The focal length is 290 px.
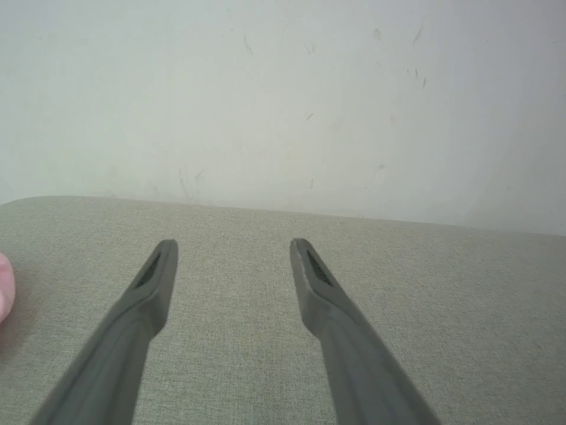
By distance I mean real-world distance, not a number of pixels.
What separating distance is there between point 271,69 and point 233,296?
38.9 cm

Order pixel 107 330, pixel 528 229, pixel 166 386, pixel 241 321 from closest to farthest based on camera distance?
pixel 107 330 < pixel 166 386 < pixel 241 321 < pixel 528 229

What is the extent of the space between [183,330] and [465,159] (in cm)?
59.5

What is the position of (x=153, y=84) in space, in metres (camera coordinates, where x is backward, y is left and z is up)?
(-0.493, 0.228, 0.227)

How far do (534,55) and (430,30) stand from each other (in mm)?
183

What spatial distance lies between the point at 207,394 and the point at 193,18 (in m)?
0.515

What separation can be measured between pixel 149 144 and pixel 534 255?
656 mm

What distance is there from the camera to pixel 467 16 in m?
0.477

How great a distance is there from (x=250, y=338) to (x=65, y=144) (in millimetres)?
562

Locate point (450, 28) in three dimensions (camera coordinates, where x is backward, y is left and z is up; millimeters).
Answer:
(-483, -259, 287)

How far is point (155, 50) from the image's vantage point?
467 millimetres

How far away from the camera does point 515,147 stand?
586mm

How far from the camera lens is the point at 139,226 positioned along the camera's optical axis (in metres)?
0.367

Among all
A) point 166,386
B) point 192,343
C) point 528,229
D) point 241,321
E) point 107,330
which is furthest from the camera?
point 528,229

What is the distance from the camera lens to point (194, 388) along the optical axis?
0.198 m

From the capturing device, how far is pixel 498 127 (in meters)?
0.566

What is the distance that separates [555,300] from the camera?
348 millimetres

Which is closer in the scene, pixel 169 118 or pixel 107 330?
pixel 107 330

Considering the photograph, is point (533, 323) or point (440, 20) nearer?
point (533, 323)

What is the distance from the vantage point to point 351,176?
1.964ft

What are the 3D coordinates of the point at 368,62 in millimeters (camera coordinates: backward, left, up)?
(-500, -138, 245)

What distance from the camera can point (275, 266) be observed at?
1.070 feet

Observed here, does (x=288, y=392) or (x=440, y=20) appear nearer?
(x=288, y=392)
